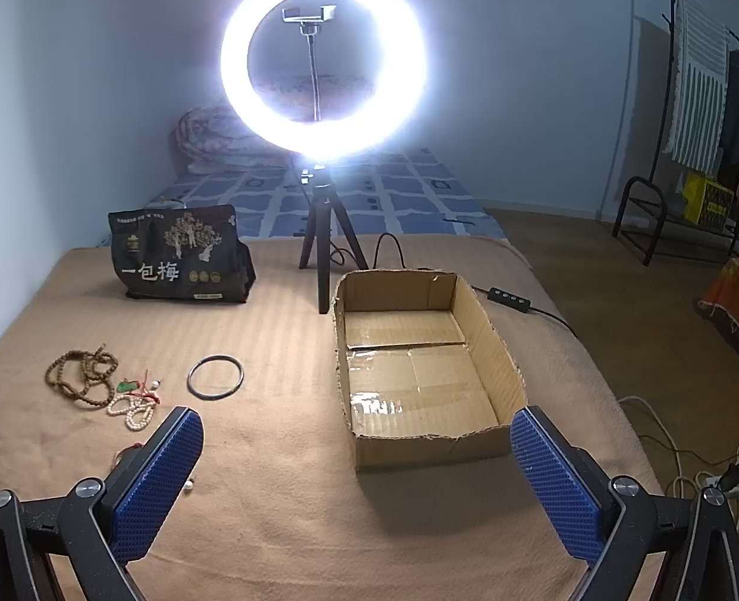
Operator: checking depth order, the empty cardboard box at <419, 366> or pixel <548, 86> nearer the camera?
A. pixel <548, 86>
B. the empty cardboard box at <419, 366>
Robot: B
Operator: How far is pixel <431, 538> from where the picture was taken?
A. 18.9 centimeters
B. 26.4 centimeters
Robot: B
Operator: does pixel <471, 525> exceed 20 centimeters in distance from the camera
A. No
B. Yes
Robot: B
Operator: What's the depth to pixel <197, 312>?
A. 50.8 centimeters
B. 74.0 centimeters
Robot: A
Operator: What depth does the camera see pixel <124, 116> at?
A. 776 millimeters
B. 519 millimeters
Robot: A
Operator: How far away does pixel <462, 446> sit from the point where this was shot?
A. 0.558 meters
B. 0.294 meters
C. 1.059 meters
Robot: B
